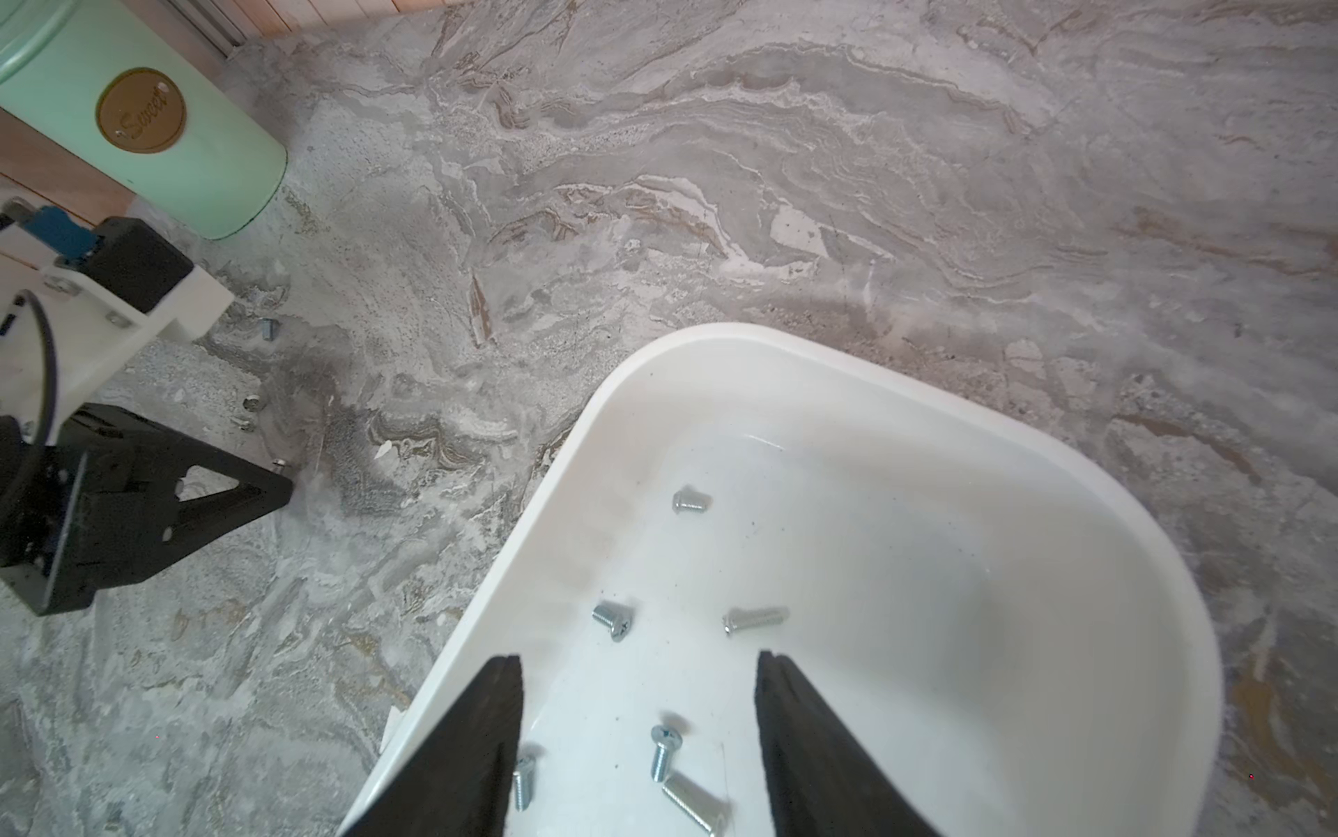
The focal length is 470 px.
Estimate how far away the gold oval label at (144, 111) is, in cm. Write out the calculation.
Physical size: about 6.0 cm
Opposite edges: (112, 143), (173, 83)
Size in the image = sqrt((173 - 112)^2 + (143 - 83)^2) = 86 px
Depth = focal length * physical size / size in the image = 470 * 6.0 / 86 = 32.8 cm
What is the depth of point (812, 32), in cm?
28.6
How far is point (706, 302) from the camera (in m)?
0.246
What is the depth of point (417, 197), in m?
0.353
